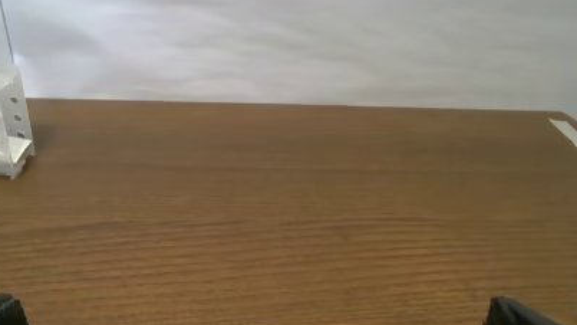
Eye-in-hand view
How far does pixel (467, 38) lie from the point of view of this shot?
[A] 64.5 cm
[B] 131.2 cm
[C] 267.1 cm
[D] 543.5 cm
A
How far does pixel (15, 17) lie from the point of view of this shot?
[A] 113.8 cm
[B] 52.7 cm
B
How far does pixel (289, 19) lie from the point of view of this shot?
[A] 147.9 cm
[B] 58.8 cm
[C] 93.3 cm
B
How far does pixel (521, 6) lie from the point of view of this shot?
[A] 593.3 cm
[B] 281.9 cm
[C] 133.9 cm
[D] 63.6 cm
D
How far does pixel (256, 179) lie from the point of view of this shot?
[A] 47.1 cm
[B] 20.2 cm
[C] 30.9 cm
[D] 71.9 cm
A
